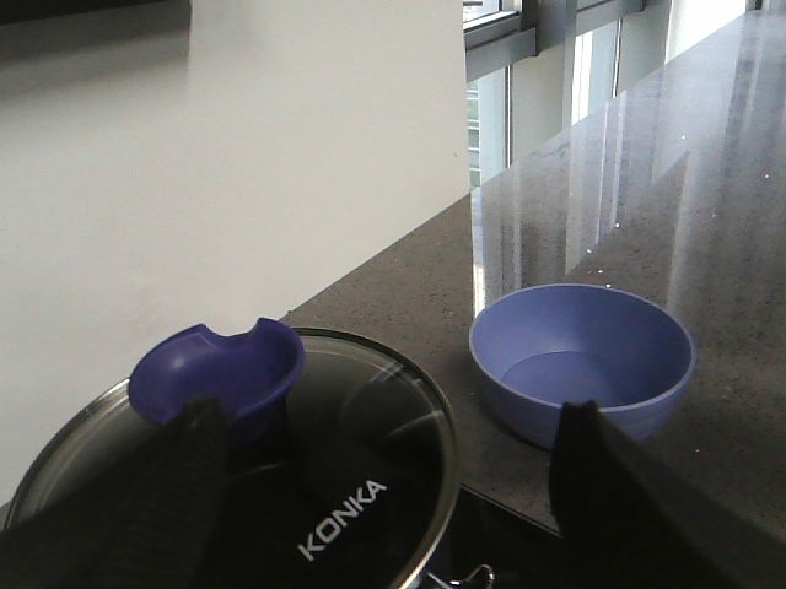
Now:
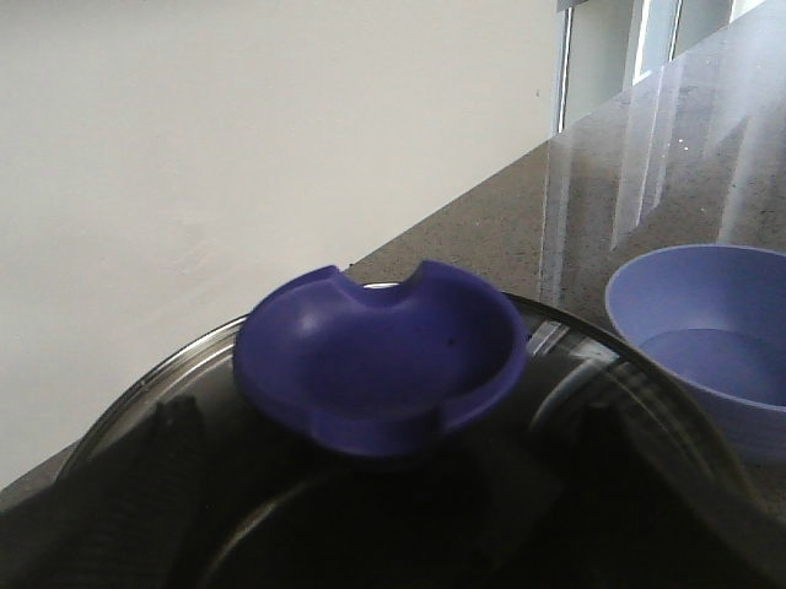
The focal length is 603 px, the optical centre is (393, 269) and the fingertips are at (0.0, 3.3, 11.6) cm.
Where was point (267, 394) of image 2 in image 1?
[147, 406]
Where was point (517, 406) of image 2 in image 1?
[327, 407]
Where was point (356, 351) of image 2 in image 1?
[211, 377]
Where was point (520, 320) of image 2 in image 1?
[301, 352]
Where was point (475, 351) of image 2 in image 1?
[278, 372]
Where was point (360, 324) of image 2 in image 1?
[216, 361]
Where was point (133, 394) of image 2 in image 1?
[81, 417]
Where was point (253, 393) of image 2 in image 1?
[139, 407]
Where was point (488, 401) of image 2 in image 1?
[263, 400]
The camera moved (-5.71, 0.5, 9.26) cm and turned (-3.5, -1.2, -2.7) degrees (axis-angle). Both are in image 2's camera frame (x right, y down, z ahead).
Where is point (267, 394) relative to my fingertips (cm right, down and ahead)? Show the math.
In image 1: (147, 406)
Lens distortion: small
Without the rotation = (147, 406) rotated by (3.5, 1.2, 2.7) degrees = (159, 356)
Parallax in x = 159 - 267 = -108 px
Pixels from centre = 159 - 393 = -234 px
Depth = (focal length * move right - pixels from centre * move ahead) / parallax = (603 * (-5.71) - (-234) * 9.26) / (-108) = (-3443.13 - (-2166.84)) / (-108) = -1276.29 / (-108) = 11.8 cm
Right of the camera = (x - centre x) * depth / focal length = (267 - 393) * 11.8 / 603 = -2.5 cm
Down from the camera = (y - centre y) * depth / focal length = (394 - 269) * 11.8 / 603 = 2.4 cm
Offset = (right, down, depth) - fingertips = (-2.5, 2.4, 11.8) - (0.0, 3.3, 11.6) = (-2.5, -0.9, 0.2) cm
If I closed now, would that point be between the fingertips? maybe
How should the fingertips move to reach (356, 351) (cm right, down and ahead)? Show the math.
In image 1: (211, 377)
Lens distortion: small
Without the rotation = (211, 377) rotated by (3.5, 1.2, 2.7) degrees = (222, 331)
Parallax in x = 222 - 356 = -134 px
Pixels from centre = 222 - 393 = -171 px
Depth = (focal length * move right - pixels from centre * move ahead) / parallax = (603 * (-5.71) - (-171) * 9.26) / (-134) = (-3443.13 - (-1583.46)) / (-134) = -1859.67 / (-134) = 13.9 cm
Right of the camera = (x - centre x) * depth / focal length = (356 - 393) * 13.9 / 603 = -0.9 cm
Down from the camera = (y - centre y) * depth / focal length = (351 - 269) * 13.9 / 603 = 1.9 cm
Offset = (right, down, depth) - fingertips = (-0.9, 1.9, 13.9) - (0.0, 3.3, 11.6) = (-0.9, -1.4, 2.3) cm
If I closed now, would that point be between the fingertips? no
